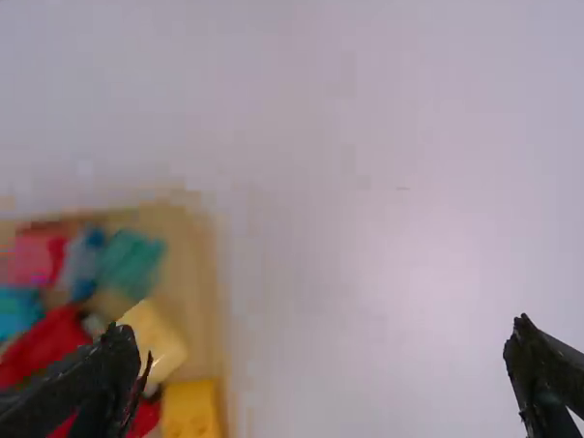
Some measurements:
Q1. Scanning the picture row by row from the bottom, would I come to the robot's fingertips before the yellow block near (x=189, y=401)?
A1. no

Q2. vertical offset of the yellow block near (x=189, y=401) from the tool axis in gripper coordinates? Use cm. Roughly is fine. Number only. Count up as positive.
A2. -14

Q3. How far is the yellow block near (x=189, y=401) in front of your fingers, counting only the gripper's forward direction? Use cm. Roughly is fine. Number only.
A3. 9

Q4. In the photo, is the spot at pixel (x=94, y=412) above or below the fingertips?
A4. below

